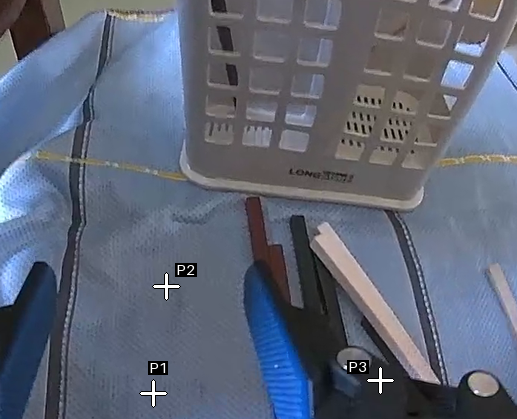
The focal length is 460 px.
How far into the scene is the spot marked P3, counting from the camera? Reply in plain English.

Along the camera's viewing axis, the spot marked P3 is 7.7 centimetres out.

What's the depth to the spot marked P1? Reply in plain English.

The spot marked P1 lies at roughly 20.5 centimetres from the camera.

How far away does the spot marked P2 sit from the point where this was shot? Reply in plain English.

In camera coordinates, the spot marked P2 has a depth of 23.7 centimetres.

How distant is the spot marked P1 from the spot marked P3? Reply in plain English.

The segment joining the spot marked P3 and the spot marked P1 has a length of 15.7 centimetres.

